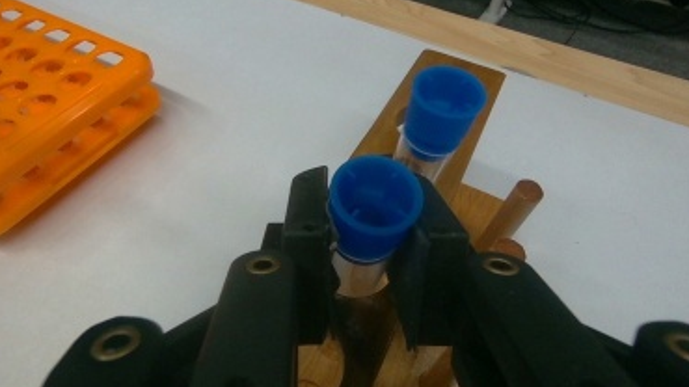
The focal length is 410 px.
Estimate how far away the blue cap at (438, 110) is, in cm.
9.2
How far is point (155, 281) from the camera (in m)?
0.194
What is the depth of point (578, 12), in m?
1.587
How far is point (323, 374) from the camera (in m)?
0.154
